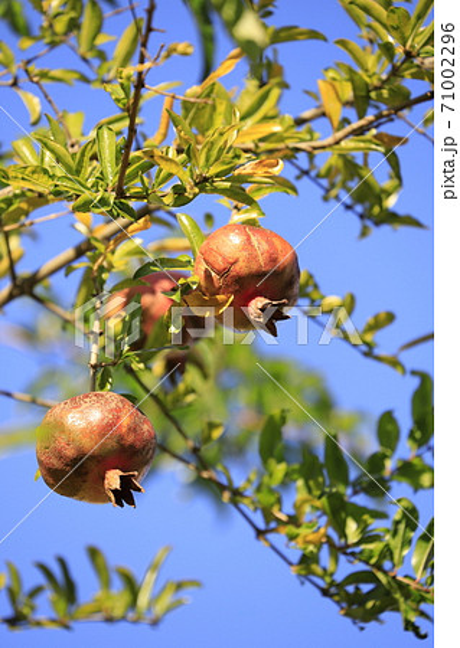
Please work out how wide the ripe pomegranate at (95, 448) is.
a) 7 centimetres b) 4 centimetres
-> a
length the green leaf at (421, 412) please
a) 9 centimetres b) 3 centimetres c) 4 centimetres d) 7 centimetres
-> d
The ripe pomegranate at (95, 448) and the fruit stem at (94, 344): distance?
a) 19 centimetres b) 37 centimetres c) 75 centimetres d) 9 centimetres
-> d
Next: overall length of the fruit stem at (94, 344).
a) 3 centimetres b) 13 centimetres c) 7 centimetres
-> c
